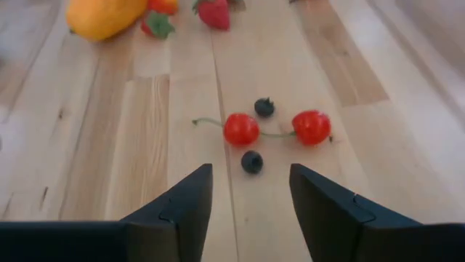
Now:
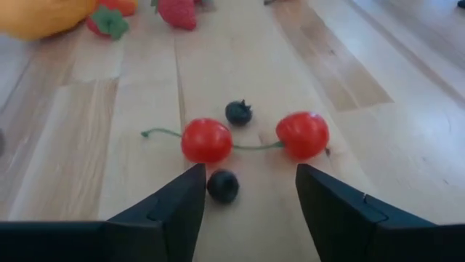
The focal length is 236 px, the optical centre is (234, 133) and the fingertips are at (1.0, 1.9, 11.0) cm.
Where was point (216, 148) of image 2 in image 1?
[247, 135]
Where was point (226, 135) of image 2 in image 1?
[255, 125]
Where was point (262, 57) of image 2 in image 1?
[284, 57]
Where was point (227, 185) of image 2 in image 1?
[255, 161]
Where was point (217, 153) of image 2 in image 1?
[248, 139]
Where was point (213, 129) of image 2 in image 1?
[246, 121]
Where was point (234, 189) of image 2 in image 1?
[259, 164]
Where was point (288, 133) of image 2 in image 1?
[300, 126]
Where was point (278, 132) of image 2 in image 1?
[293, 125]
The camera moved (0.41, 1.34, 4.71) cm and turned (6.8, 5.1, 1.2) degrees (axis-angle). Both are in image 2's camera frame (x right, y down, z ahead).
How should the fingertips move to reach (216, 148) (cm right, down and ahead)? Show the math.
Same point in image 1: (247, 135)
Lens distortion: small
Without the rotation = (247, 135) rotated by (-6.8, -5.1, -1.2) degrees = (226, 163)
Disparity in y = 163 - 148 = 15 px
Pixels from centre = 163 - 133 = 30 px
Depth = (focal length * move down - pixels from centre * move ahead) / disparity = (236 * 1.34 - 30 * 4.71) / 15 = (316.24 - 141.3) / 15 = 174.94 / 15 = 11.7 cm
Right of the camera = (x - centre x) * depth / focal length = (216 - 234) * 11.7 / 236 = -0.9 cm
Down from the camera = (y - centre y) * depth / focal length = (148 - 133) * 11.7 / 236 = 0.7 cm
From the fingertips = (right, down, depth) - fingertips = (-0.9, 0.7, 11.7) - (1.0, 1.9, 11.0) = (-1.9, -1.2, 0.7) cm
Is that point where the fingertips would close? maybe
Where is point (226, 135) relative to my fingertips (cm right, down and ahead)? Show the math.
Same point in image 1: (255, 125)
Lens distortion: small
Without the rotation = (255, 125) rotated by (-6.8, -5.1, -1.2) degrees = (234, 153)
Disparity in y = 153 - 135 = 18 px
Pixels from centre = 153 - 133 = 20 px
Depth = (focal length * move down - pixels from centre * move ahead) / disparity = (236 * 1.34 - 20 * 4.71) / 18 = (316.24 - 94.2) / 18 = 222.04 / 18 = 12.3 cm
Right of the camera = (x - centre x) * depth / focal length = (226 - 234) * 12.3 / 236 = -0.4 cm
Down from the camera = (y - centre y) * depth / focal length = (135 - 133) * 12.3 / 236 = 0.1 cm
From the fingertips = (right, down, depth) - fingertips = (-0.4, 0.1, 12.3) - (1.0, 1.9, 11.0) = (-1.4, -1.8, 1.3) cm
Is that point where the fingertips would close? no
